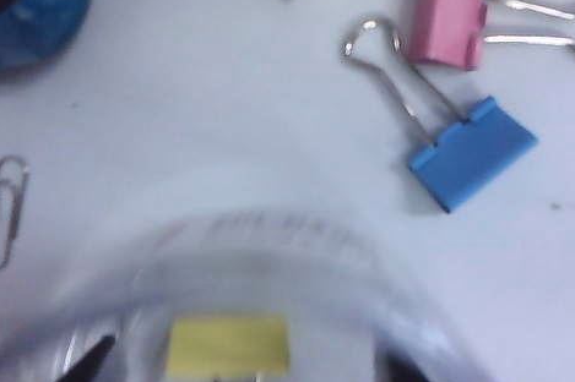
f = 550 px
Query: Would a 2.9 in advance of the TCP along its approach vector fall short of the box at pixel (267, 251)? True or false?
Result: False.
